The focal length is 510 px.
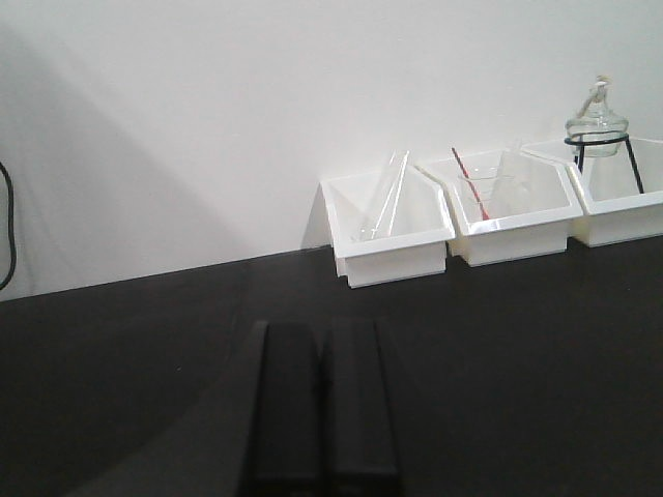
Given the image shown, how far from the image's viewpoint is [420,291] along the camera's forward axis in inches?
25.30

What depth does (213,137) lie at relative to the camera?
825mm

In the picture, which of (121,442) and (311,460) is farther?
(121,442)

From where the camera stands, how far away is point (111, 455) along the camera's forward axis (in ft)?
1.418

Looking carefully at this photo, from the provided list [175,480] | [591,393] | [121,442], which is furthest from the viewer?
[121,442]

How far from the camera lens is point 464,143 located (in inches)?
33.62

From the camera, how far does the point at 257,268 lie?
2.683 ft

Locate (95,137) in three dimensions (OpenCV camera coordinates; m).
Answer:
(-0.356, -0.140, 0.814)

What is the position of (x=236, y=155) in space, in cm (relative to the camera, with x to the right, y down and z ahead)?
(-13.8, -11.4, 83.5)

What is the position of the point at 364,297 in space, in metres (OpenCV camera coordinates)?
(0.055, 0.091, 0.649)

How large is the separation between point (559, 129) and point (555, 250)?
274 mm

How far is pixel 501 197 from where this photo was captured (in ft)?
2.757

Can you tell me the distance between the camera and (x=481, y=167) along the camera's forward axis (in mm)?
853

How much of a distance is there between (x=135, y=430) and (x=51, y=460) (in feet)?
0.228

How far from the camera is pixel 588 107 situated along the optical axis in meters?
0.720

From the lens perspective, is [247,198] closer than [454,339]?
No

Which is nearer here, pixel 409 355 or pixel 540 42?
pixel 409 355

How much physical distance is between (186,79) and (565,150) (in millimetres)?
614

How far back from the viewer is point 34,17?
30.04 inches

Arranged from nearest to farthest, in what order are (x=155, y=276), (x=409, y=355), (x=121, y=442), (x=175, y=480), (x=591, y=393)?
(x=175, y=480) < (x=591, y=393) < (x=121, y=442) < (x=409, y=355) < (x=155, y=276)

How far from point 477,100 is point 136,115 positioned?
1.789 feet

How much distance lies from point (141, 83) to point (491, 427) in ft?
2.251

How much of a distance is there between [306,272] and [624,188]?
486 millimetres
